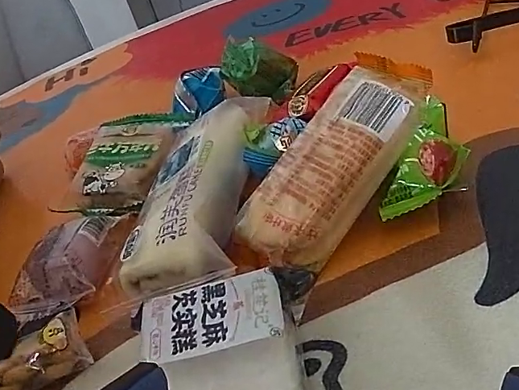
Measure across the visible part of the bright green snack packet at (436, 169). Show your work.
True span ~ 2.3 cm
Opposite edges: (403, 155), (456, 178)
Span in pixels = sqrt((456 - 403)**2 + (178 - 155)**2) = 58 px
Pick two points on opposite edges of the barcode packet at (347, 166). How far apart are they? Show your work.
True span ~ 3.7 cm
Opposite edges: (302, 134), (377, 187)
Span in pixels = sqrt((377 - 302)**2 + (187 - 134)**2) = 92 px
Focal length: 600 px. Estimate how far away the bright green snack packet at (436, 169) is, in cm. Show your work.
Depth = focal length * true span / span in pixels = 600 * 2.3 / 58 = 23.8 cm
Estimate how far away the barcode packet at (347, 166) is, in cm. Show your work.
Depth = focal length * true span / span in pixels = 600 * 3.7 / 92 = 24.1 cm
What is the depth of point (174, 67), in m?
0.462
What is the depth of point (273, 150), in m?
0.268
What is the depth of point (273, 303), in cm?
18.3
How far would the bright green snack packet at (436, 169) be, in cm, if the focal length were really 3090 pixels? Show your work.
Depth = focal length * true span / span in pixels = 3090 * 2.3 / 58 = 122.5 cm
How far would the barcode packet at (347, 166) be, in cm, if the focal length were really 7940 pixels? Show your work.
Depth = focal length * true span / span in pixels = 7940 * 3.7 / 92 = 319.3 cm
